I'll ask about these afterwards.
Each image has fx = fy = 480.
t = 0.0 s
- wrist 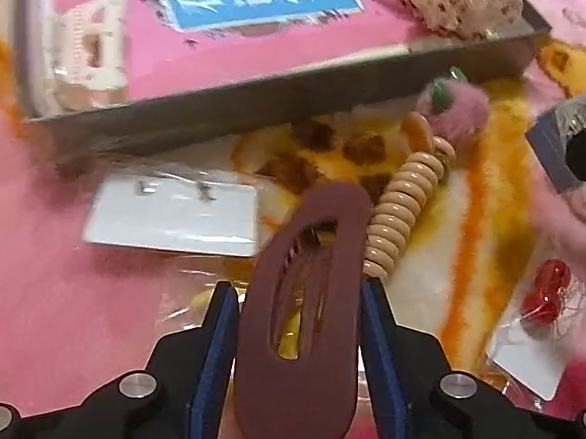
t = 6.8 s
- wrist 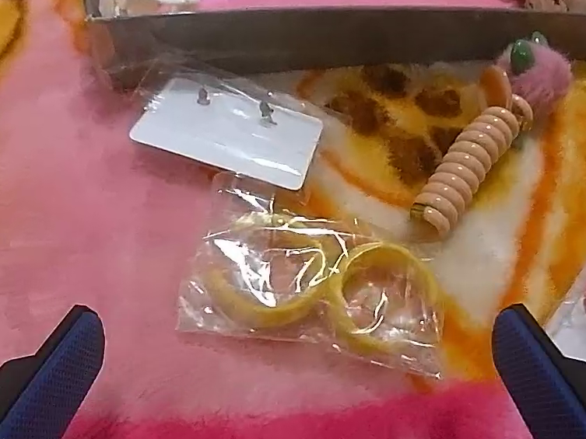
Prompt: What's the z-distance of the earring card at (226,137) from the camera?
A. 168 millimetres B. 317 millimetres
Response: A

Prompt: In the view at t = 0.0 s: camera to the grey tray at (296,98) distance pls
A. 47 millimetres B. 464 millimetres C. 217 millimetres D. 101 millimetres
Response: C

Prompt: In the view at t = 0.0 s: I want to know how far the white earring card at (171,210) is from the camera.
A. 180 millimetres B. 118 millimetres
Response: A

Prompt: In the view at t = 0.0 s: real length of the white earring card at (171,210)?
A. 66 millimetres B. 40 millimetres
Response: A

